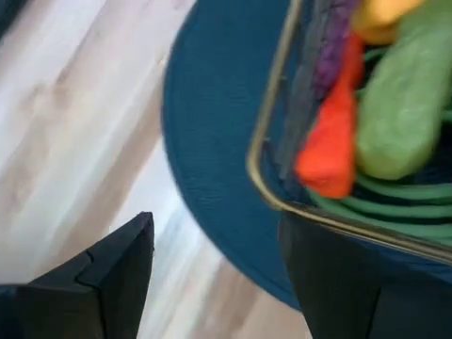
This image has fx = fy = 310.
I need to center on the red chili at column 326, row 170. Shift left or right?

Right.

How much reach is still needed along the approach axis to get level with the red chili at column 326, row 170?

Approx. 74 mm.

